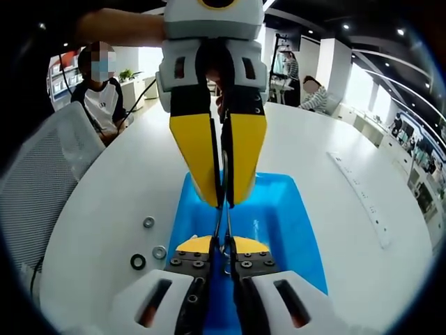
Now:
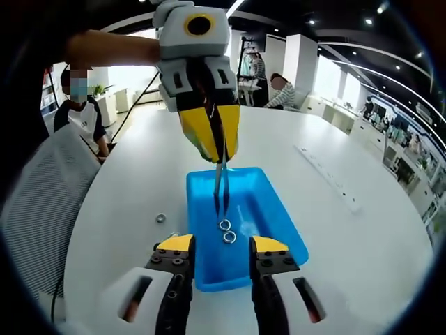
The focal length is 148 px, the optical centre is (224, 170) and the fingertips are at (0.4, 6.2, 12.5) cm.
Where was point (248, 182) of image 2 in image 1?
[273, 194]
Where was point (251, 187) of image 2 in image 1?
[277, 201]
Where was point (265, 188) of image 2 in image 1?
[294, 204]
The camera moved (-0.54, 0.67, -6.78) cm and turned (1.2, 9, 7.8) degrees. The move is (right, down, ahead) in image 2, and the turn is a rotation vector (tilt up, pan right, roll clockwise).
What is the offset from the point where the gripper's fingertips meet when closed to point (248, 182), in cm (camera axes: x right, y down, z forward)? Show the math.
In image 1: (273, 194)
Lens distortion: small
Corrected for the turn = (273, 194) rotated by (-1.2, -9, -7.8) degrees = (251, 191)
Disparity in y = 191 − 182 = 9 px, too small to triangulate
Depth ≈ 25.0 cm
Right of the camera = (x − centre x) × depth ÷ focal length = (248 − 224) × 25.0 ÷ 148 = 4.1 cm
Down from the camera = (y − centre y) × depth ÷ focal length = (182 − 170) × 25.0 ÷ 148 = 2.0 cm
Offset = (right, down, depth) − fingertips = (4.1, 2.0, 25.0) − (0.4, 6.2, 12.5) = (3.7, -4.2, 12.5) cm
Between the fingers? no
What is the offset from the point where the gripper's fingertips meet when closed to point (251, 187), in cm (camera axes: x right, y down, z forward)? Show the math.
In image 1: (277, 201)
Lens distortion: too large to triangulate
Depth ≈ 25.5 cm
Right of the camera ≈ 4.9 cm
Down from the camera ≈ 2.9 cm
Offset = (right, down, depth) − fingertips = (4.9, 2.9, 25.5) − (0.4, 6.2, 12.5) = (4.5, -3.3, 13.0) cm
Between the fingers? no
